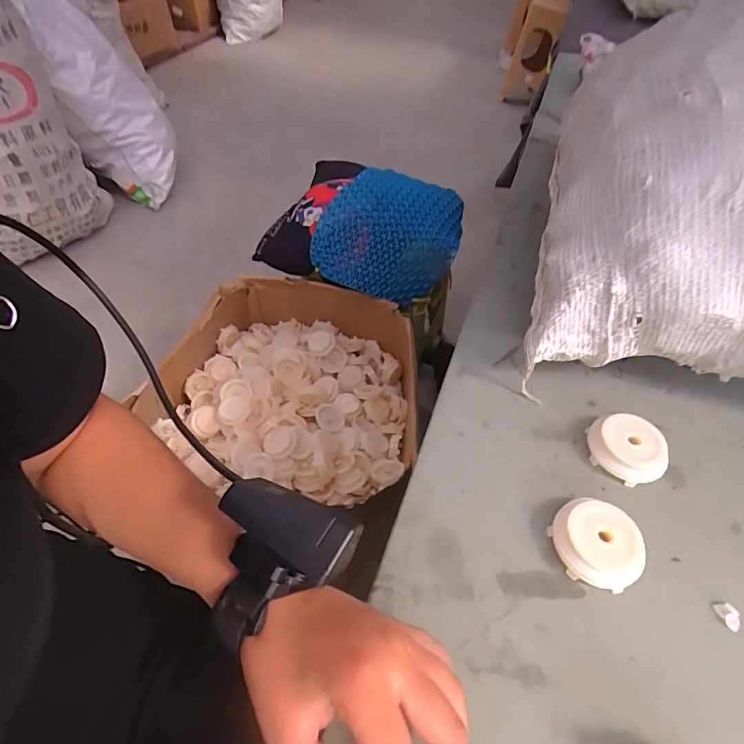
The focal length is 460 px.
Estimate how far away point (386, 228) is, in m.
0.93
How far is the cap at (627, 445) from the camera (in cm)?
35.6
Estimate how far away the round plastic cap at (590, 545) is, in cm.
30.8
